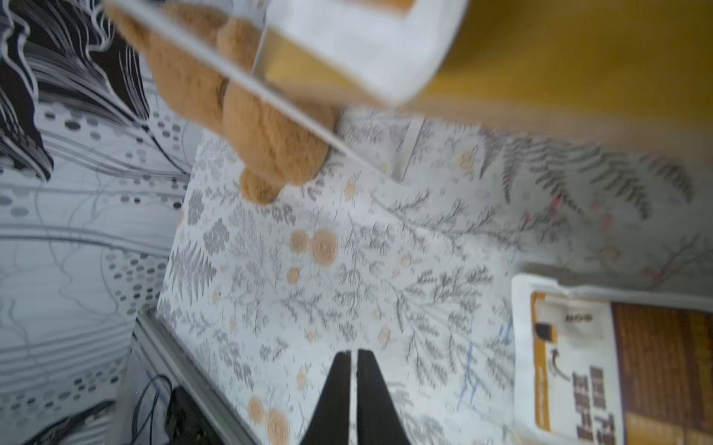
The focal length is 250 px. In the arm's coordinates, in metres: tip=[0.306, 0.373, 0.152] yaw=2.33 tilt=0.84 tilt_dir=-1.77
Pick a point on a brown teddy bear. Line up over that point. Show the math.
Brown teddy bear: at (280, 152)
Spot straight below the gripper: (442, 317)
Offset right in the picture ≈ -0.118 m
Offset up in the picture ≈ 0.134 m
Picture right, in the arm's axes = (cos(yaw), sin(yaw)) = (cos(2.33), sin(2.33)) = (-0.688, 0.725)
Picture up, in the arm's axes = (-sin(yaw), cos(yaw)) = (-0.725, -0.688)
Move = offset right * picture right + offset up * picture up = -0.118 * (-0.688, 0.725) + 0.134 * (-0.725, -0.688) = (-0.016, -0.178) m
Target = tip + move = (0.306, 0.373) + (-0.016, -0.178) = (0.290, 0.195) m
Distance to move = sqrt((-0.016)^2 + (-0.178)^2) = 0.179 m
Lined up already (within 0.02 m)? 0.179 >= 0.02, so no
